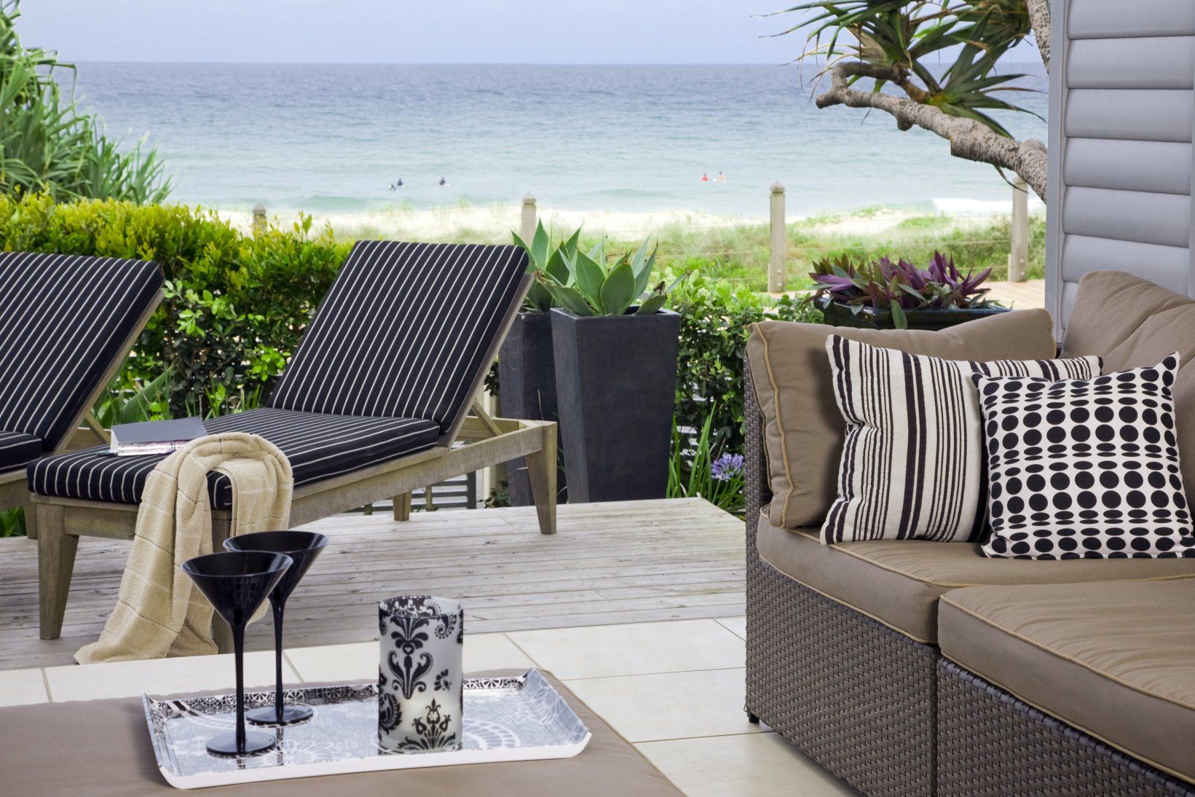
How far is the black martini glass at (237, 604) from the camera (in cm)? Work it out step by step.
Edges: (236, 551), (236, 756)
Real size ≈ 24.1 cm
Apparent size = 756 - 551 = 205 px
Focal length ≈ 1430 px
Depth = focal length * real size / apparent size = 1430 * 24.1 / 205 = 168.1 cm
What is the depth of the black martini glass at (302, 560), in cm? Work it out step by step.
Edges: (274, 530), (292, 724)
Real size ≈ 24.5 cm
Apparent size = sqrt((292 - 274)^2 + (724 - 530)^2) = 195 px
Depth = focal length * real size / apparent size = 1430 * 24.5 / 195 = 179.7 cm
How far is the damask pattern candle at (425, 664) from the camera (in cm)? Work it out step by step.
Edges: (420, 595), (420, 751)
Real size ≈ 18.3 cm
Apparent size = 751 - 595 = 156 px
Depth = focal length * real size / apparent size = 1430 * 18.3 / 156 = 167.8 cm
